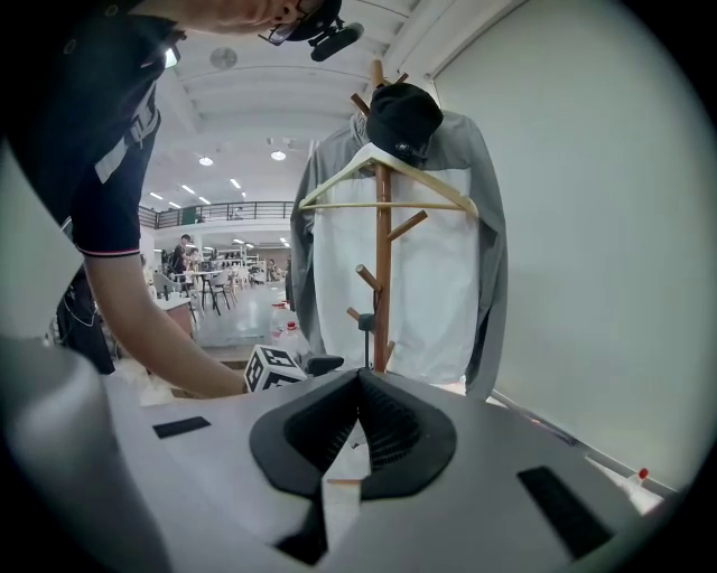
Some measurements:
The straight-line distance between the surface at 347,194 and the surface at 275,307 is 144.5 centimeters.
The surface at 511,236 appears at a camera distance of 57.4 centimeters.
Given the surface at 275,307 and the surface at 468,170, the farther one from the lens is the surface at 275,307.
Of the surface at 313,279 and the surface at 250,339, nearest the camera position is the surface at 313,279.
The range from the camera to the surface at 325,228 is 42.7 centimeters.
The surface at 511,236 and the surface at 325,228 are 76.5 centimeters apart.
